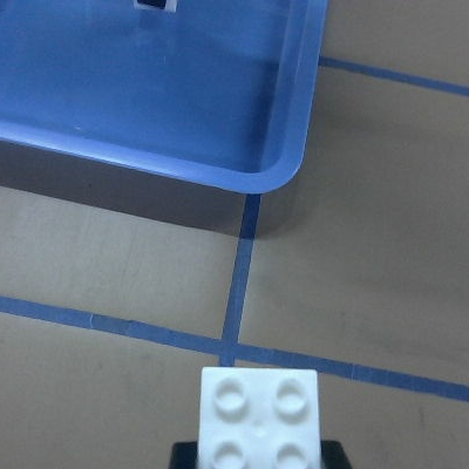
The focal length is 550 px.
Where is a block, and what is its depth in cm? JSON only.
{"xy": [258, 439], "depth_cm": 14.0}
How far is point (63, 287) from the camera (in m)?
0.335
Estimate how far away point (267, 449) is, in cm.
13.9
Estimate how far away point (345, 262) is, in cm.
36.0
